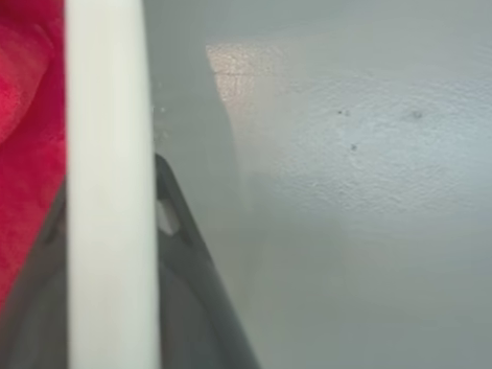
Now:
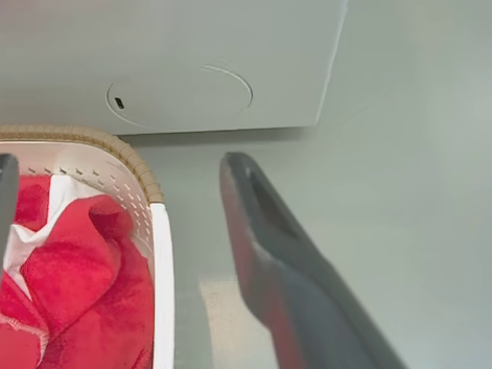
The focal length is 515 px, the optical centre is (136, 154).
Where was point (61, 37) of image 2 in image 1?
out of view
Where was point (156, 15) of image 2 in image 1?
out of view
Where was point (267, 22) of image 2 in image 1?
out of view
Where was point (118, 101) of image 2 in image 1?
out of view
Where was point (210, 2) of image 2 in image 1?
out of view
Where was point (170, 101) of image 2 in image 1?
out of view
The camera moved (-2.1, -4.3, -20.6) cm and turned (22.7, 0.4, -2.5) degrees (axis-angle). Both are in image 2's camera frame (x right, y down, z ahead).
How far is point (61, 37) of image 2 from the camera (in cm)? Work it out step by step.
Match in image 1: out of view, so can't triangulate
Depth by eye ≈ 34.8 cm
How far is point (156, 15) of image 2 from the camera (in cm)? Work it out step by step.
Match in image 1: out of view, so can't triangulate
Depth by eye ≈ 32.7 cm
